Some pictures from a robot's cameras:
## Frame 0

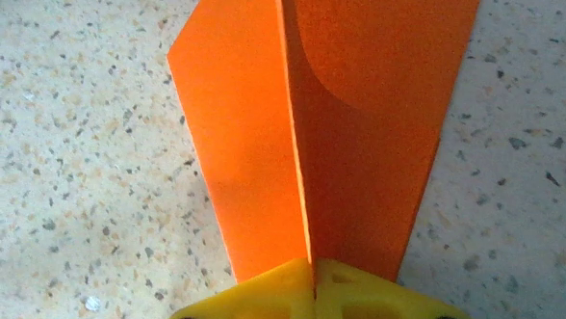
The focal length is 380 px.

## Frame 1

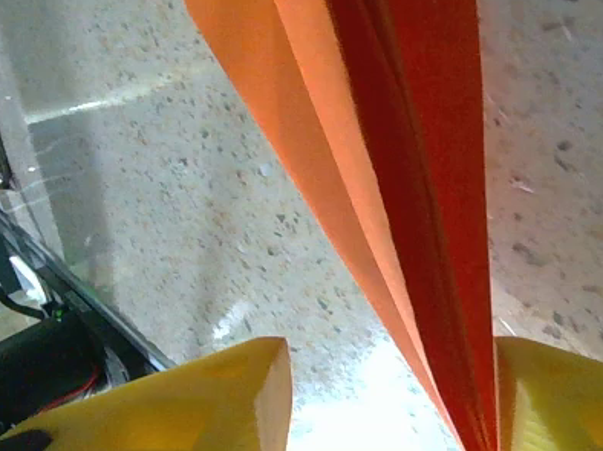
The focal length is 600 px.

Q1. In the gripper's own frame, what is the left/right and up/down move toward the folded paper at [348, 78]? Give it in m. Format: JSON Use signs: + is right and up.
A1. {"right_m": -0.006, "up_m": 0.042}

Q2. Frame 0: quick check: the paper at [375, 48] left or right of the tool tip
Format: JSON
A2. {"answer": "right"}

